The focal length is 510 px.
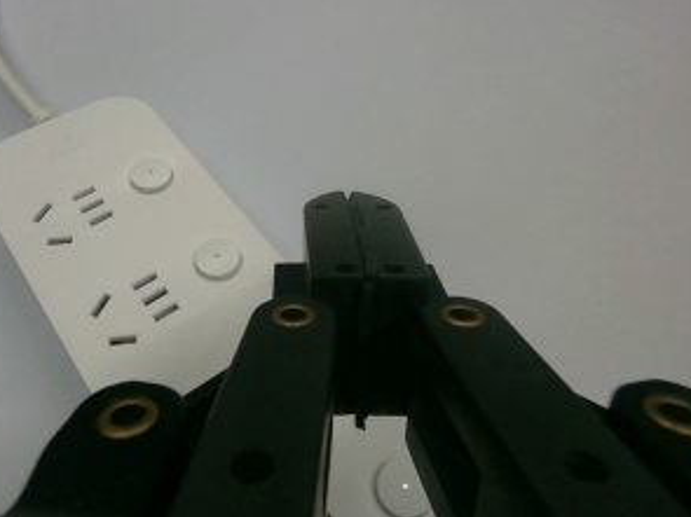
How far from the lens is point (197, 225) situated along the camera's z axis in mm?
165

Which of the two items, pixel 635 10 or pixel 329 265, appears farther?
pixel 635 10

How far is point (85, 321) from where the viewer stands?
0.467 ft

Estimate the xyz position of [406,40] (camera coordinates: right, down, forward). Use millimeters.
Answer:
(33, -119, 280)

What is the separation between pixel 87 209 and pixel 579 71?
253 millimetres

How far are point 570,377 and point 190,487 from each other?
166mm

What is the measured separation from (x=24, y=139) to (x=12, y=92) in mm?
51

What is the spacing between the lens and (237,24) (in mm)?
275

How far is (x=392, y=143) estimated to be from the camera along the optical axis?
237 millimetres

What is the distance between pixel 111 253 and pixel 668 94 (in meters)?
0.282

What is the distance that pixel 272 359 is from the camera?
0.218ft

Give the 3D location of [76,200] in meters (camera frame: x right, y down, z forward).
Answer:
(-0.090, -0.020, 0.163)

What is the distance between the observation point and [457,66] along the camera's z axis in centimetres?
27.2

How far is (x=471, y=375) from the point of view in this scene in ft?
0.211

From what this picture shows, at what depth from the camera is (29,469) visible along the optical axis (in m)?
0.146

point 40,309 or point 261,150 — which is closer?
point 40,309

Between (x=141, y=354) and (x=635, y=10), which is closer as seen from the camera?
(x=141, y=354)

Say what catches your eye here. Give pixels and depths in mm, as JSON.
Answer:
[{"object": "power strip", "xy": [120, 260], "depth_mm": 154}]
